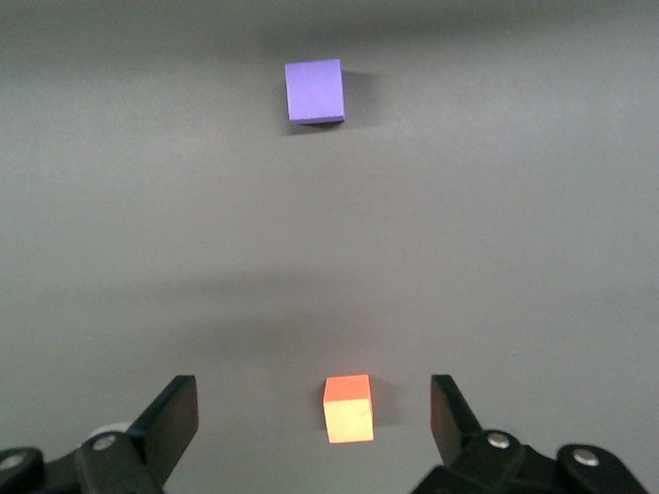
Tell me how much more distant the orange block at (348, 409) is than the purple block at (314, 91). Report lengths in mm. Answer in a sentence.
The orange block at (348, 409) is farther from the camera than the purple block at (314, 91) by 79 mm.
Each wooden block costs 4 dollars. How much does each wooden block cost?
Each wooden block costs 4 dollars.
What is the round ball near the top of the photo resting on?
The object near the top is a cube-shaped block rather than a ball, and it rests on a plain grey surface.
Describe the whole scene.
Two small blocks sit on a plain grey surface, a purple one near the top and an orange one near the bottom. The black fingers of a gripper reach in from the lower left and lower right corners, with the orange block between them.
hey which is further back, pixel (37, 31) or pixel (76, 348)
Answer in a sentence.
In this photo, of pixel (37, 31) and pixel (76, 348), the more distant one is pixel (76, 348).
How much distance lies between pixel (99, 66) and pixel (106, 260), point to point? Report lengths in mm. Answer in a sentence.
A string stretched from pixel (99, 66) to pixel (106, 260) would measure 259 mm.
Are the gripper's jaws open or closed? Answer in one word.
Open
